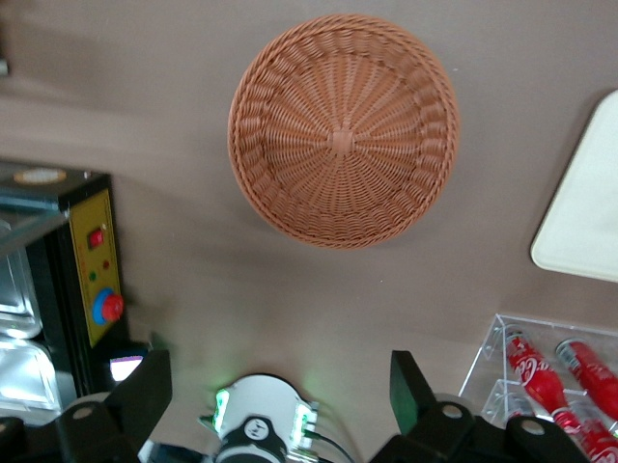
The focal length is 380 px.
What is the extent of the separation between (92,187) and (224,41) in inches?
10.77

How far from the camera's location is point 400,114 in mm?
497

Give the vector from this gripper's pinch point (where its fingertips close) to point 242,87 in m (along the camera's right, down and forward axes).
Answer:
(-0.072, -0.235, 0.292)

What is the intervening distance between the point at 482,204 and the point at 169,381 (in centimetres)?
52.0

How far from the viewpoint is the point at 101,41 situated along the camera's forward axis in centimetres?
49.8

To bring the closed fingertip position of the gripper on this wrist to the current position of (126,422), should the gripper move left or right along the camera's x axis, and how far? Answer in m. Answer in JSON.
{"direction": "left", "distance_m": 0.045}

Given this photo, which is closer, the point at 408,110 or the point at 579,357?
the point at 408,110

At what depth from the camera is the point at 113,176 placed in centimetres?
57.5

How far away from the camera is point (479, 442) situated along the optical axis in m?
0.098

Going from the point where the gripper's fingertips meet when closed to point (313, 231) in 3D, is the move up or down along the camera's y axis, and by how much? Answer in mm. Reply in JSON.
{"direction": "up", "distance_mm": 59}

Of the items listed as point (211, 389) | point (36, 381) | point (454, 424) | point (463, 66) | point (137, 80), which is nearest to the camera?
point (454, 424)

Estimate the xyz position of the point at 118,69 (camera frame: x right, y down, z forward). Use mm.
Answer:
(-266, -230, 511)

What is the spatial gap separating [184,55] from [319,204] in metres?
0.271

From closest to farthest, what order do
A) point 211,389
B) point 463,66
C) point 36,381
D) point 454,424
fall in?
1. point 454,424
2. point 463,66
3. point 36,381
4. point 211,389

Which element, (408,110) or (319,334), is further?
(319,334)

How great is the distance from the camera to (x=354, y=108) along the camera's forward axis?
49.9cm

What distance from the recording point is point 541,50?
46.7 cm

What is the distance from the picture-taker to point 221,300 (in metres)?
0.659

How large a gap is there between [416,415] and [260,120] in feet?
1.507

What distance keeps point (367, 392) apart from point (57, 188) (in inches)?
24.33

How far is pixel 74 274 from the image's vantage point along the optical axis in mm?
514

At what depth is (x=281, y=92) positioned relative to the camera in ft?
1.630

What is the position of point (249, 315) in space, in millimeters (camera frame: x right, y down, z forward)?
(-110, 141, 667)

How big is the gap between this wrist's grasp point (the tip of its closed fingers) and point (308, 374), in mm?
591

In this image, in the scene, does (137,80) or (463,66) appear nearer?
(463,66)

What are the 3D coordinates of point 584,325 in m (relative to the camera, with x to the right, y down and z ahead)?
(0.460, 0.150, 0.627)

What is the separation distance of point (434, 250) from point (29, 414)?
28.87 inches
